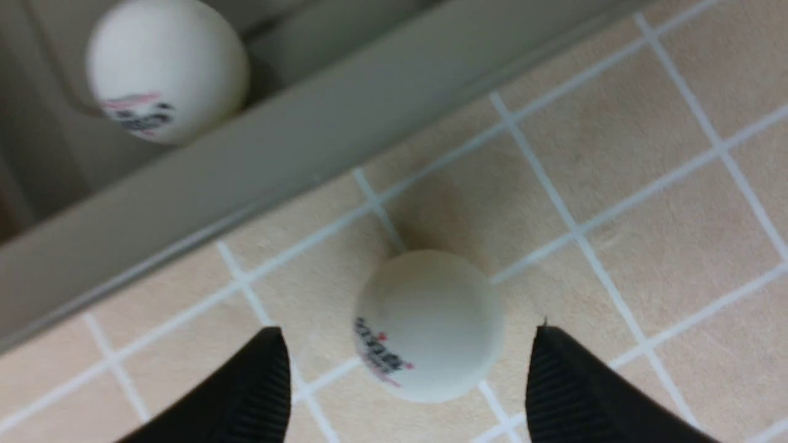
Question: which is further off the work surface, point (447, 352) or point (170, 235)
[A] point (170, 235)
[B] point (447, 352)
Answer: A

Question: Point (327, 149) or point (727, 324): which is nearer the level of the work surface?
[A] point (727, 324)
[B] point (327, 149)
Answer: A

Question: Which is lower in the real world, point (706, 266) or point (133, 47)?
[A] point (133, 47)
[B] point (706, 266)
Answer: B

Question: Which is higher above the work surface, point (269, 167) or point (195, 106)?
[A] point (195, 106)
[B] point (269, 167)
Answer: B

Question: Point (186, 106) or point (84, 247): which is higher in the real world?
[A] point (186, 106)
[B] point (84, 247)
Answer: B

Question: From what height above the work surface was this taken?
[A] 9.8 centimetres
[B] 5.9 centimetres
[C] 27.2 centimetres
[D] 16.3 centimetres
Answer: D

